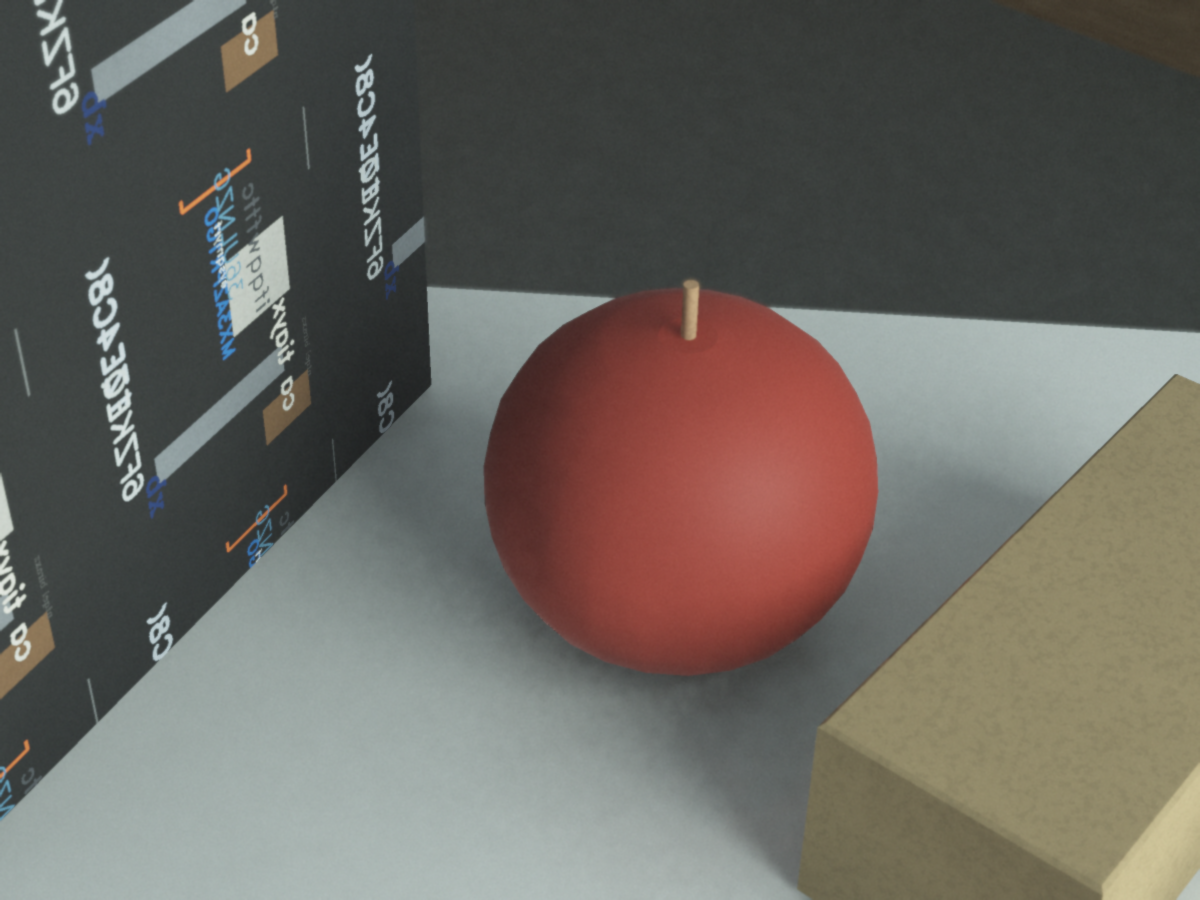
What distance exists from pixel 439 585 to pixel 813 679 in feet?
0.234

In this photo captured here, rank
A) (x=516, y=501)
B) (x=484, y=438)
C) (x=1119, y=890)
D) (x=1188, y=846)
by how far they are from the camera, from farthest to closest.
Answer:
(x=484, y=438)
(x=516, y=501)
(x=1188, y=846)
(x=1119, y=890)

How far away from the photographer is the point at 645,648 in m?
0.331

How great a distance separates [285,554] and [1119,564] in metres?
0.153

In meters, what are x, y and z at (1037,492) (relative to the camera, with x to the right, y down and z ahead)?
(0.086, 0.008, 0.397)

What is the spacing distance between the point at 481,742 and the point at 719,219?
9.564 ft

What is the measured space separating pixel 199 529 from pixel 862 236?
2.899m

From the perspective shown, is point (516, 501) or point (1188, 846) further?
point (516, 501)

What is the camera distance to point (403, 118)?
0.373 m

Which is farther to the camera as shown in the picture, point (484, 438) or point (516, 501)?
point (484, 438)

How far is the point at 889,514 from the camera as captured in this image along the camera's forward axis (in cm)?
39.2

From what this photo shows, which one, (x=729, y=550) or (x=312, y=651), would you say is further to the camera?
(x=312, y=651)

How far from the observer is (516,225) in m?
3.198

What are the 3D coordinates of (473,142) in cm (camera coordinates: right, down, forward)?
(-21.3, -51.7, 338.9)

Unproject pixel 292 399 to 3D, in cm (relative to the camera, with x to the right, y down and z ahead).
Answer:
(-5.6, -0.9, 37.0)

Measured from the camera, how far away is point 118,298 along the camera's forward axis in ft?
1.023

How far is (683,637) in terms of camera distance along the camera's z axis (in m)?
0.327

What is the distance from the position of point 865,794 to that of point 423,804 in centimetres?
7.8

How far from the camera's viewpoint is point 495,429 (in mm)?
340

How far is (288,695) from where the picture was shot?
0.352 meters

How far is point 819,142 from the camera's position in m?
3.409

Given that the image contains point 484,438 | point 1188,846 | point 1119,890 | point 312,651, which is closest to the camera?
point 1119,890

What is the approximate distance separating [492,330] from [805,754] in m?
0.134
